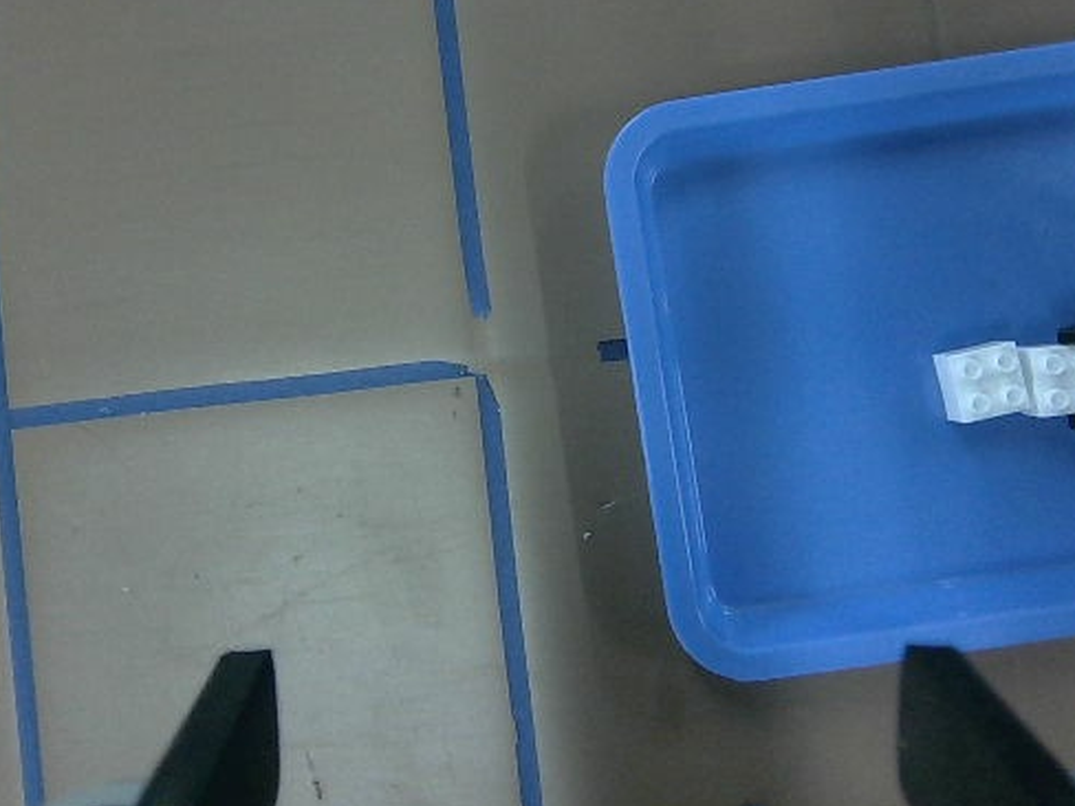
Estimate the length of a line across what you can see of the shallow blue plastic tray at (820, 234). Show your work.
True size ≈ 26.3 cm
Opposite edges: (903, 69), (986, 645)
Apparent size = sqrt((986 - 903)^2 + (645 - 69)^2) = 582 px
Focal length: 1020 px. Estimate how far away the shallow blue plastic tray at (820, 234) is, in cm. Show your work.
Distance from the camera = focal length * true size / apparent size = 1020 * 26.3 / 582 = 46.1 cm
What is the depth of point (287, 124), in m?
0.507
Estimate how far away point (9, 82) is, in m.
0.512
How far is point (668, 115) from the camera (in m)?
0.468
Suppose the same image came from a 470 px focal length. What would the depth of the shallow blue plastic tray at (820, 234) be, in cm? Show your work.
Distance from the camera = focal length * true size / apparent size = 470 * 26.3 / 582 = 21.2 cm
